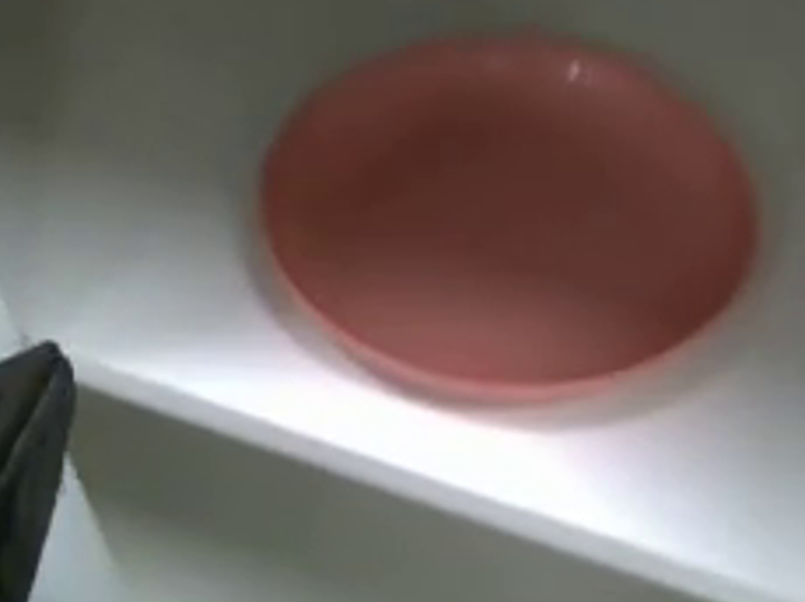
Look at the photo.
Operator: 0.067 m: is the red plate near (505,194) wider than that?
Robot: Yep
